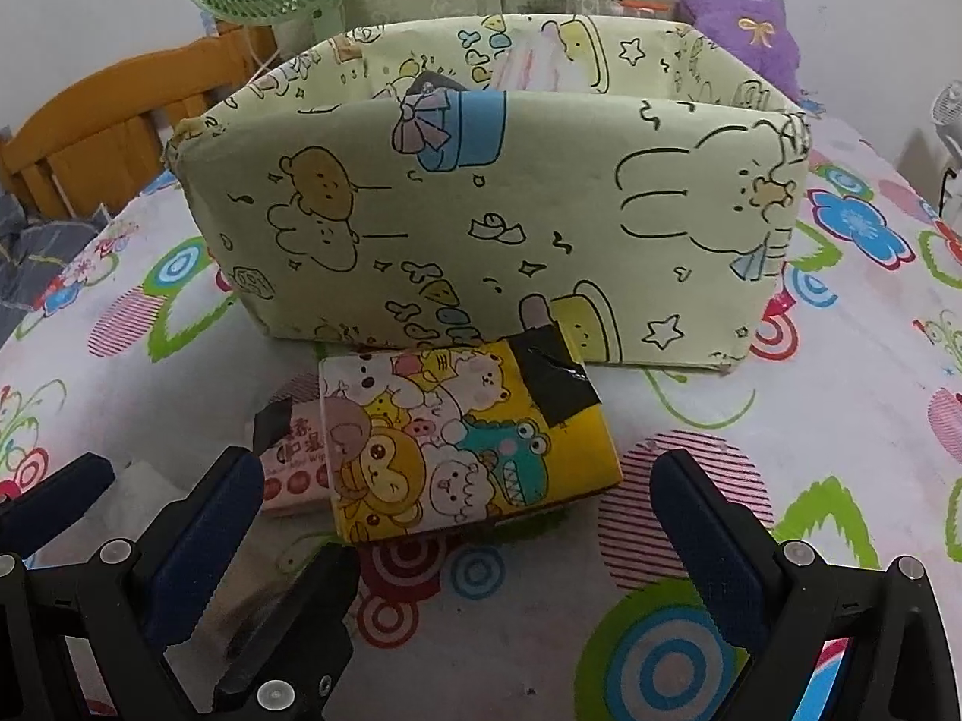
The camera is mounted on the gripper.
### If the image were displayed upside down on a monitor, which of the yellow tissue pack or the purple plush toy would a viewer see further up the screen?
The yellow tissue pack.

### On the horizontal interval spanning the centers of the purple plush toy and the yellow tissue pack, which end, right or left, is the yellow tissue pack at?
Left.

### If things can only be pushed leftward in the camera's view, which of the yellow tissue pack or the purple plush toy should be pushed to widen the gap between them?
The yellow tissue pack.

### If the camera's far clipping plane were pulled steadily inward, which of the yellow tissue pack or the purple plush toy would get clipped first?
The purple plush toy.

